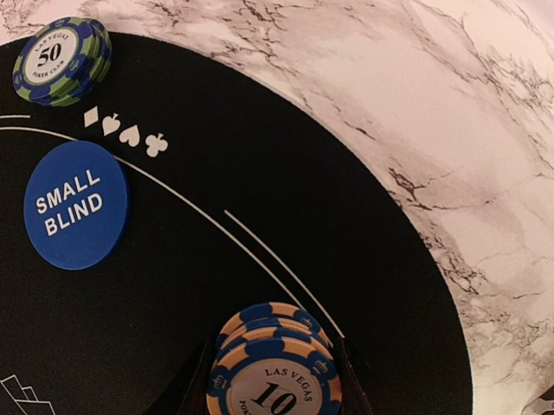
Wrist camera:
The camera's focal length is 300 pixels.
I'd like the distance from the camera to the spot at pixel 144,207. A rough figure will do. I'd say 10 cm.
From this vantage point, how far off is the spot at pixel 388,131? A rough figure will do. Approximately 11 cm.
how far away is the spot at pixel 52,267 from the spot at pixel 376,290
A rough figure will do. My estimate is 12 cm.
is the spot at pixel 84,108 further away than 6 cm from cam Yes.
